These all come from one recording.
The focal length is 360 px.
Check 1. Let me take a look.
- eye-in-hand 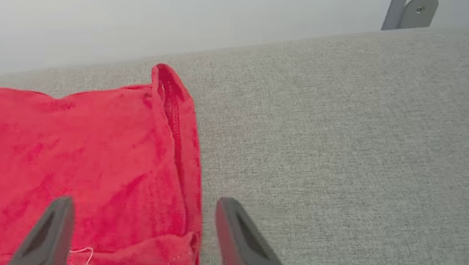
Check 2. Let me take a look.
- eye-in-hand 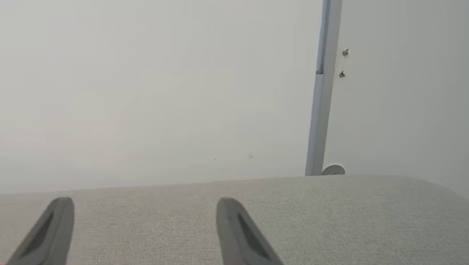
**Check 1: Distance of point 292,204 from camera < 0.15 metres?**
no

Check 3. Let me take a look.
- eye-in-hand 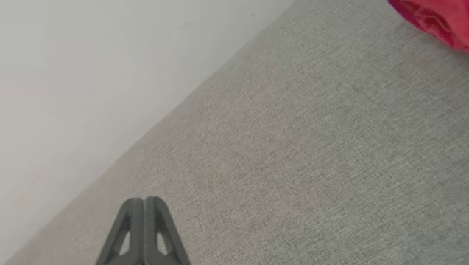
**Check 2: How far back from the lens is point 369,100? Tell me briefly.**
Somewhere near 0.696 metres.

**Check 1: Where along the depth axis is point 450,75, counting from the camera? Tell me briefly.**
0.300 metres or so.

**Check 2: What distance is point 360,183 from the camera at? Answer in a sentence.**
It's about 0.502 metres away.

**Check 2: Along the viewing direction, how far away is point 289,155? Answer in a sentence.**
The camera is 0.710 metres from point 289,155.

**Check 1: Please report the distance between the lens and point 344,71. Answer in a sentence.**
I'd estimate 0.300 metres.

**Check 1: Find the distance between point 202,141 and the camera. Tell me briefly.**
Depth: 0.243 metres.

